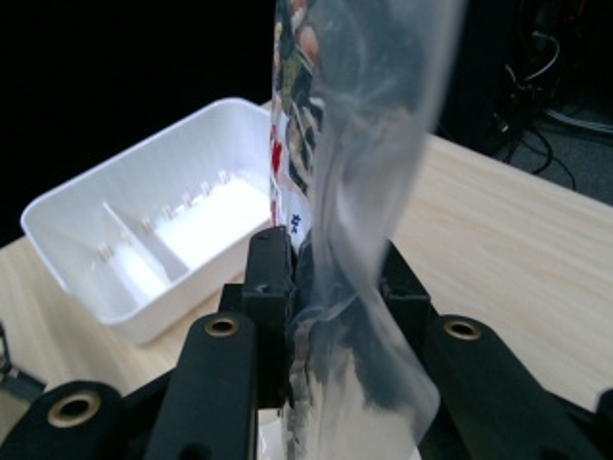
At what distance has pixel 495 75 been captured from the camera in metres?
1.259

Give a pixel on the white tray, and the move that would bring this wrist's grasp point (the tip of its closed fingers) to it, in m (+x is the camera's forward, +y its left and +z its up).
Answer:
(89, 206), offset (0.269, 0.208, 0.029)

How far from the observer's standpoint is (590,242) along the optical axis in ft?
1.209

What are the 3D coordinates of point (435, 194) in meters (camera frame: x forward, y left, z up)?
(0.431, -0.129, 0.036)

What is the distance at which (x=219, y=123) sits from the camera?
17.36 inches

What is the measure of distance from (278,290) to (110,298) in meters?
0.340

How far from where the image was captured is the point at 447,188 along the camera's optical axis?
1.428ft

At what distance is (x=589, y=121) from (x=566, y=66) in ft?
0.716

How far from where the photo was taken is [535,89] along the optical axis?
148.2 centimetres

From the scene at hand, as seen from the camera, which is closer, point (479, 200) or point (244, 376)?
point (244, 376)

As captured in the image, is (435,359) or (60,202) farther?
(60,202)

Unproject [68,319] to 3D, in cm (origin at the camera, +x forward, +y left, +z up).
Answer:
(37.1, 22.2, -8.3)

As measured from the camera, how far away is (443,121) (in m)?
1.459

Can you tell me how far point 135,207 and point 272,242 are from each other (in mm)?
354

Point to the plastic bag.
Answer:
(359, 115)

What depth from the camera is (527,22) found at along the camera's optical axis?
4.564 ft

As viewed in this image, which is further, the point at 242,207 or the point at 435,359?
the point at 242,207

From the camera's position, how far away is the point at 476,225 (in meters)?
0.395

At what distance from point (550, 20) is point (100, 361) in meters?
1.697
